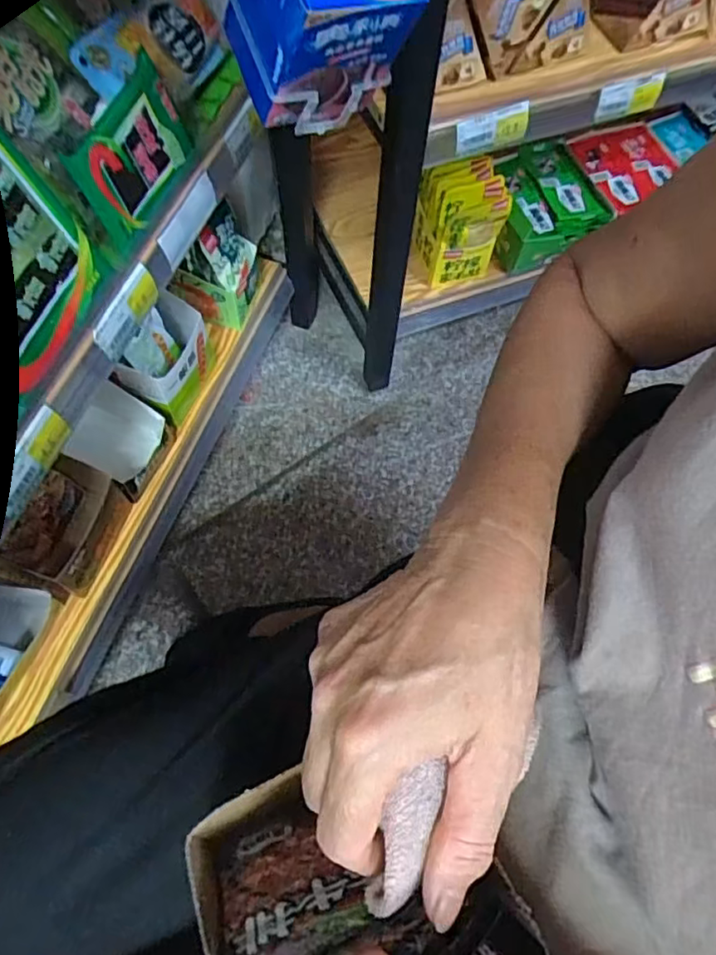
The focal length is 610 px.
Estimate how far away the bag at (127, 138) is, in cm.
47.9
